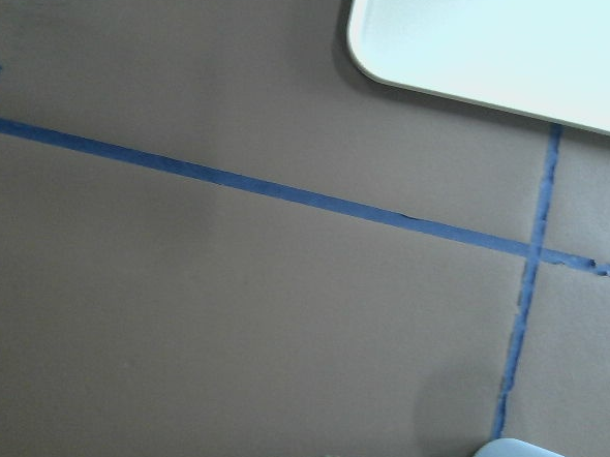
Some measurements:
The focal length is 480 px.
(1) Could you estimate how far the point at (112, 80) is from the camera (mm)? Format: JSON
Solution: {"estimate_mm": 328}
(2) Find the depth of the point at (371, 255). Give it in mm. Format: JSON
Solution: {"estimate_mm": 340}
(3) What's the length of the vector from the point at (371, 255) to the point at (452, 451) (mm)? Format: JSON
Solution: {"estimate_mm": 148}
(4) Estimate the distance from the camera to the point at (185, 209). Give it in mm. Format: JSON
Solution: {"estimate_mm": 327}
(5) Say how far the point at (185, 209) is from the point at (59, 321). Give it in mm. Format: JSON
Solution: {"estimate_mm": 109}
